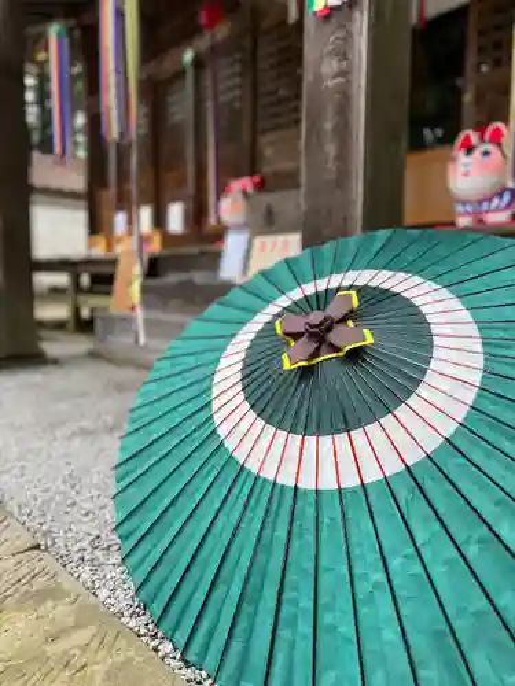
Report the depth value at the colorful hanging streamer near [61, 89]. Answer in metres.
Around 4.355 metres.
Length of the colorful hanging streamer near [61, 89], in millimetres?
Around 750 millimetres.
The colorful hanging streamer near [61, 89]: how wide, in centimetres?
Around 10.7 centimetres.
